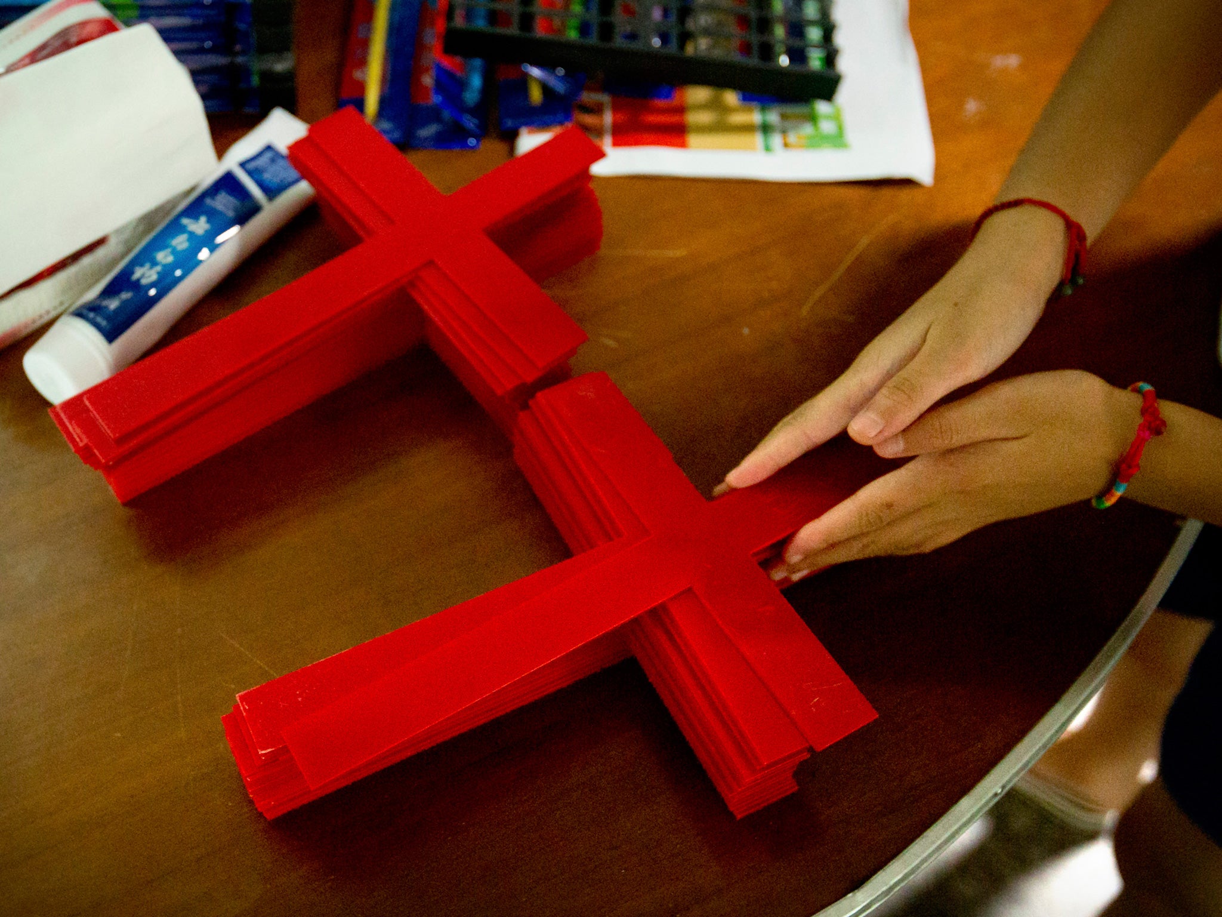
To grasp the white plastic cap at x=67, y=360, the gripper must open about 0.03 m.
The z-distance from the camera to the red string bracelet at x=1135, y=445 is 0.43 m.
